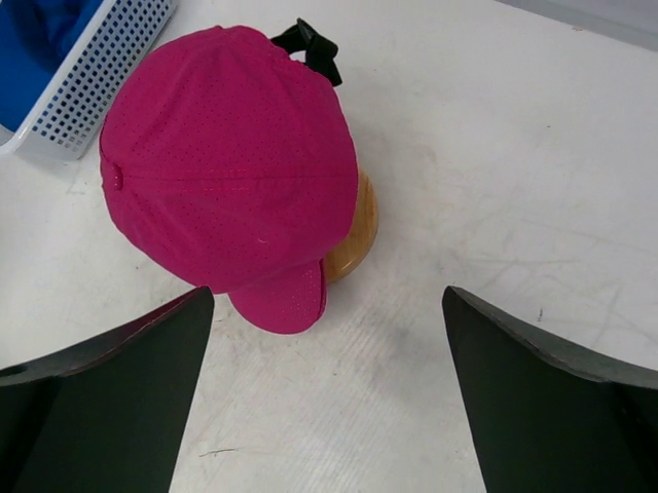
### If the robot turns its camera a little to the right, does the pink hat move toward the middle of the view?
No.

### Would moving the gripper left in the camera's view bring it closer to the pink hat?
Yes.

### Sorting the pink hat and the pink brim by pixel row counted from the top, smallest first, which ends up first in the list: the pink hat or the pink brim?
The pink hat.

